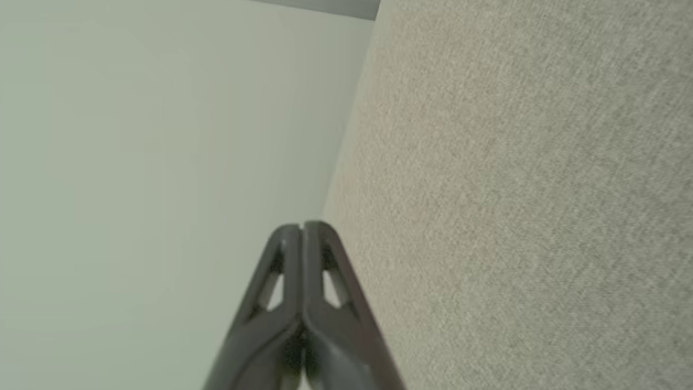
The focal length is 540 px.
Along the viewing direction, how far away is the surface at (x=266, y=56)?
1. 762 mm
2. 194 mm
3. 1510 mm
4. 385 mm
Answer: 1
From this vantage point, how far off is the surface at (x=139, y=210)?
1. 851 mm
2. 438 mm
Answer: 1
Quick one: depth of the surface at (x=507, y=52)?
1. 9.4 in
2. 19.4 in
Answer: 1
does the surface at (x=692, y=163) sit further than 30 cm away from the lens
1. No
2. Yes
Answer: 1
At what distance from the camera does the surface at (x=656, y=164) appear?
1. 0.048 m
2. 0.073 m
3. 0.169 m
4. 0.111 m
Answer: 3
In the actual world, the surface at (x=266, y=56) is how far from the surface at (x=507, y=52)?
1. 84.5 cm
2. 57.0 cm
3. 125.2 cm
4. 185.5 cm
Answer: 2
